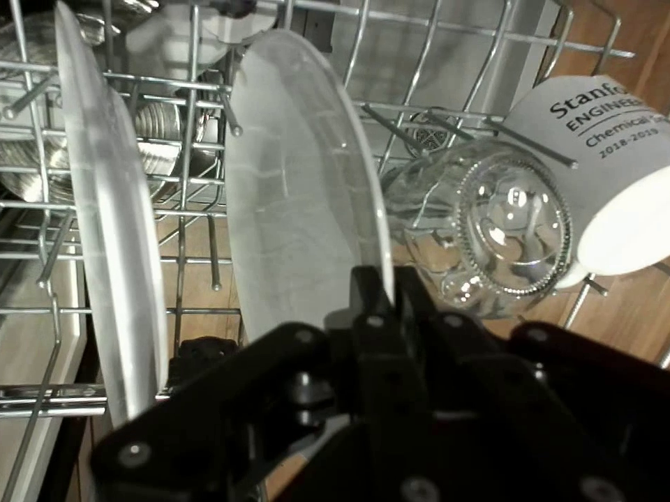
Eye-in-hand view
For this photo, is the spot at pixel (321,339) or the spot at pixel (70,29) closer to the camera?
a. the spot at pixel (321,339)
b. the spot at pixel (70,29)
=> a. the spot at pixel (321,339)
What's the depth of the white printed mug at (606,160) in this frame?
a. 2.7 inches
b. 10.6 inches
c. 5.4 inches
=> b. 10.6 inches
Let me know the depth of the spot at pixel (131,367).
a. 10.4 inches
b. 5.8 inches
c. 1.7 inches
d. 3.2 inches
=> b. 5.8 inches
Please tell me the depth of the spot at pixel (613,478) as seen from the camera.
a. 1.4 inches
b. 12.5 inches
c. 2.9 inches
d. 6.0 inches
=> c. 2.9 inches
